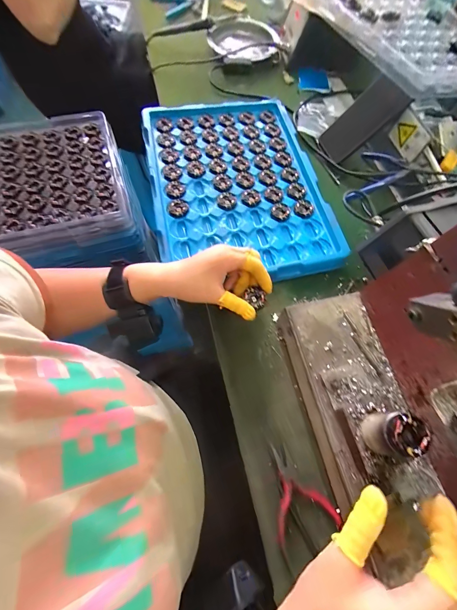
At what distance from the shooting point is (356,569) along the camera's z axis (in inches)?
7.41

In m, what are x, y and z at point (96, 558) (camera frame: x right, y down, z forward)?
(-0.093, 0.179, 0.194)

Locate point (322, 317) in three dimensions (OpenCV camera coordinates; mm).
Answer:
(116, 15, 339)

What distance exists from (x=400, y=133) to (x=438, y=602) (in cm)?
58.5

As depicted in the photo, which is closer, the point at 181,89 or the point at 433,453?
the point at 433,453

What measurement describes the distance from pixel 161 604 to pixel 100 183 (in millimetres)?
571

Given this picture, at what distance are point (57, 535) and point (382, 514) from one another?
22.0 centimetres

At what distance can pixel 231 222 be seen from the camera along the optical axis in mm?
434

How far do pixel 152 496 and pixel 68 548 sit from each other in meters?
0.075

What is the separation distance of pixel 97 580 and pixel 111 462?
7.1cm

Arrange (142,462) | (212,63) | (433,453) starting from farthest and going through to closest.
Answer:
(212,63)
(433,453)
(142,462)

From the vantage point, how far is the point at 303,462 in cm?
31.3

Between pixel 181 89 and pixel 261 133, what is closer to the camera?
pixel 261 133

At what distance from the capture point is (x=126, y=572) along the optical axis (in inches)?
8.00

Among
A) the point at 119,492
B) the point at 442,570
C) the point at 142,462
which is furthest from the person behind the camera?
the point at 142,462

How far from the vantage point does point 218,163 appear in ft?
1.576

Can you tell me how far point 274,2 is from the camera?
0.746 m

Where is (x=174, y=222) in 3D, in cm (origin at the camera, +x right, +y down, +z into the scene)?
(-8.6, -13.1, 43.4)

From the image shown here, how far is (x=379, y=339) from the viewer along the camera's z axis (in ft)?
1.078

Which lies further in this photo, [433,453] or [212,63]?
[212,63]

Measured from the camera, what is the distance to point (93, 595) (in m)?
0.183

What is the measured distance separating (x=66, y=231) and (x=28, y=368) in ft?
1.108

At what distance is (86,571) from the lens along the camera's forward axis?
18.6 cm
